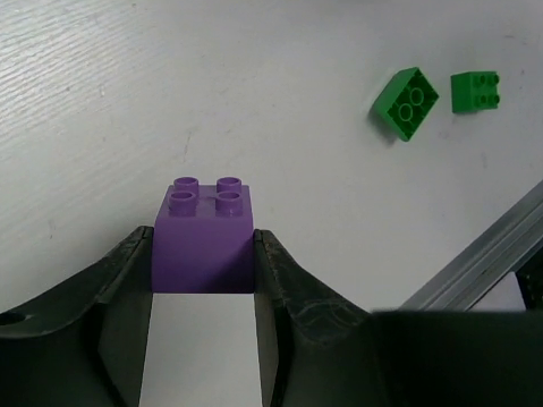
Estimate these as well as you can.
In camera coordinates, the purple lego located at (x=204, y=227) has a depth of fourteen centimetres.
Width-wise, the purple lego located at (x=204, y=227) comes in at three centimetres.
